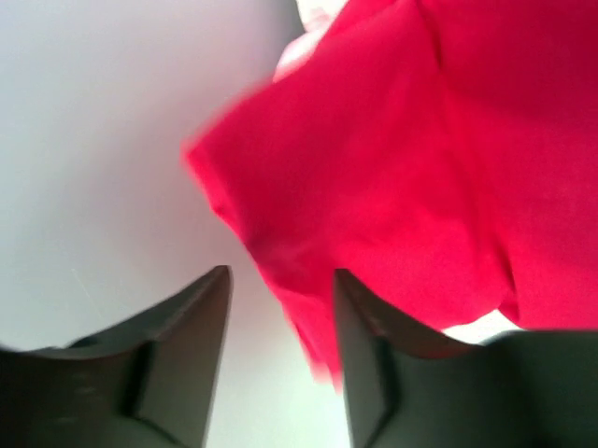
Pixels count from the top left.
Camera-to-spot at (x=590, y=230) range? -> 15.3 cm.
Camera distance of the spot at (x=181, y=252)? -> It's about 22.9 cm away.
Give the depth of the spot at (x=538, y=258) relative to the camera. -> I'd say 16.6 cm.
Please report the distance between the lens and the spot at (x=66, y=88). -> Looks like 17.4 cm.
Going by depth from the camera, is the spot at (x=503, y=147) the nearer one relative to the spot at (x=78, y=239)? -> yes
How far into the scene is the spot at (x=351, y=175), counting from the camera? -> Roughly 16.3 cm from the viewpoint.
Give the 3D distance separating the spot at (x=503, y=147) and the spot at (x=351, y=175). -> Somewhere around 6.6 cm.
